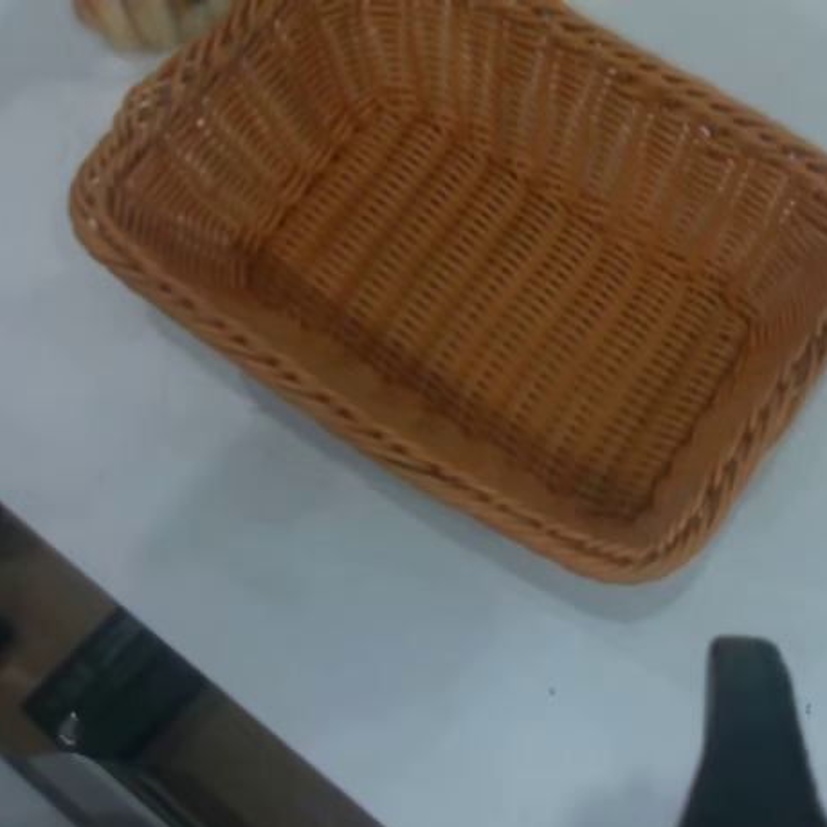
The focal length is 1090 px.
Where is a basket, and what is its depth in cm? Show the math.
Pixel: (485, 487)
Opposite edges: (195, 43), (784, 427)
Apparent size = √((784 - 195)² + (427 - 43)²) = 703 px
Physical size ≈ 29.1 cm
Depth = focal length × physical size / apparent size = 1090 × 29.1 / 703 = 45.1 cm
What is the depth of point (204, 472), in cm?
50.3
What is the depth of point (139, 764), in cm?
128.2
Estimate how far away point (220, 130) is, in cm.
48.5
